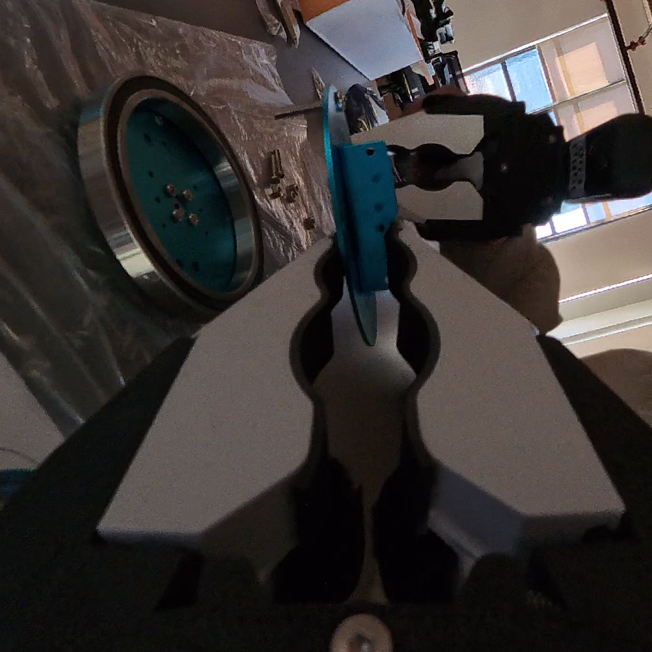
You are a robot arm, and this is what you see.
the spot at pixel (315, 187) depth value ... 38 centimeters
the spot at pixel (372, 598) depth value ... 26 centimeters
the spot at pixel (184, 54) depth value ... 25 centimeters
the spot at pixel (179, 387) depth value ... 9 centimeters
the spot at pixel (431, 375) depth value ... 9 centimeters
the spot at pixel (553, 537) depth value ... 6 centimeters
